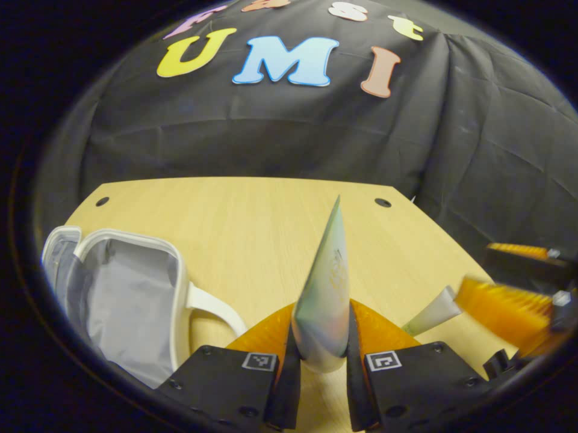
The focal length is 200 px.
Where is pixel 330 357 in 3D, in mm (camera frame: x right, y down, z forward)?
(17, 82, 72)

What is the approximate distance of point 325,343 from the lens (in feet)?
0.224

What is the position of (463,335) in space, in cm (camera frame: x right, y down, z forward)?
(30.2, 25.4, 16.8)

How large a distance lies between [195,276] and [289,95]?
28.08 inches

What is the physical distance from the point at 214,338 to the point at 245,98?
0.788 m

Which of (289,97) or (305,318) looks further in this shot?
(289,97)

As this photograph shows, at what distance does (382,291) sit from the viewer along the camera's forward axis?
0.928 feet

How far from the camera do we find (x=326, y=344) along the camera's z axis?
68mm

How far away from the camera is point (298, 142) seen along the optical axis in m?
0.705

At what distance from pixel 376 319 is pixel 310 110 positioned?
0.760m

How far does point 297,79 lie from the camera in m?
0.564

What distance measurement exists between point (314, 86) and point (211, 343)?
866 millimetres

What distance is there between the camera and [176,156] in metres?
0.676

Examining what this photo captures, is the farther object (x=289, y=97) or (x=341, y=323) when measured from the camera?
(x=289, y=97)

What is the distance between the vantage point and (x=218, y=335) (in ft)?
0.658

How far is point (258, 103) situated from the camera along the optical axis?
1.979 ft

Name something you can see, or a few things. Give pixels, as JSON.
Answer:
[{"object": "pale skin care tube", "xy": [326, 270]}, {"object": "white suitcase", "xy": [118, 294]}, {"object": "wooden table", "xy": [227, 216]}]

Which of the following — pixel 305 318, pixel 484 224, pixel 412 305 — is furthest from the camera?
pixel 484 224
